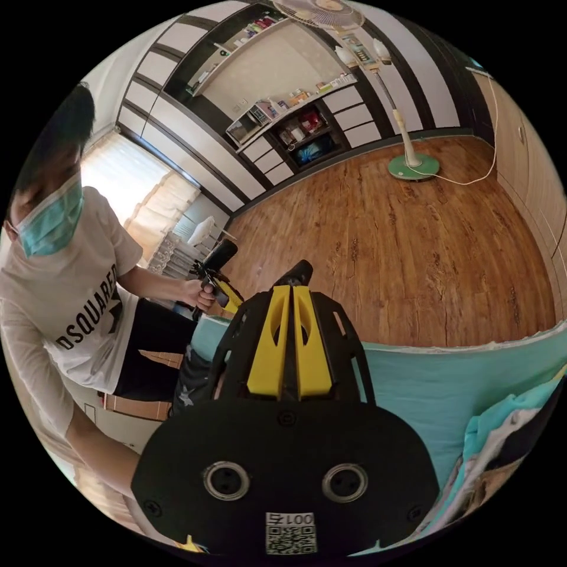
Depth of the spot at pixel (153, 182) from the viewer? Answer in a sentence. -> I'd say 1.83 m.
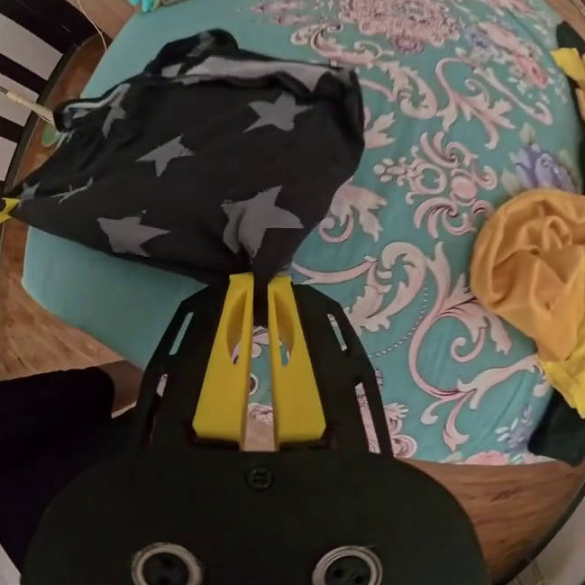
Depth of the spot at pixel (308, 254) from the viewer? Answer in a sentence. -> I'd say 0.27 m.
